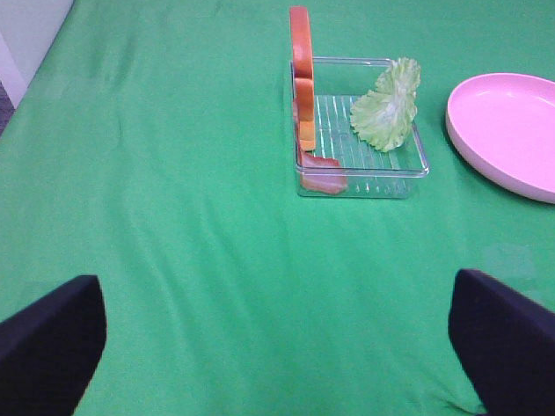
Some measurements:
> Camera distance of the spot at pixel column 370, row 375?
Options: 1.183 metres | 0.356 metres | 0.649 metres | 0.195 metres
0.356 metres
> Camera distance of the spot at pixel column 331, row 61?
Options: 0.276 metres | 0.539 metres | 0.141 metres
0.539 metres
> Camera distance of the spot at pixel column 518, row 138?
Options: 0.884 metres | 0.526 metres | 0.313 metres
0.526 metres
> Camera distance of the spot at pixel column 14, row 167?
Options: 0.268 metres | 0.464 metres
0.464 metres
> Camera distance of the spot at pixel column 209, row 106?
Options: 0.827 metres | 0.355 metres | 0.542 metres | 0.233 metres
0.542 metres
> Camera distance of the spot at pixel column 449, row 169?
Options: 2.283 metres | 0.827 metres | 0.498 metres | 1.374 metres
0.498 metres
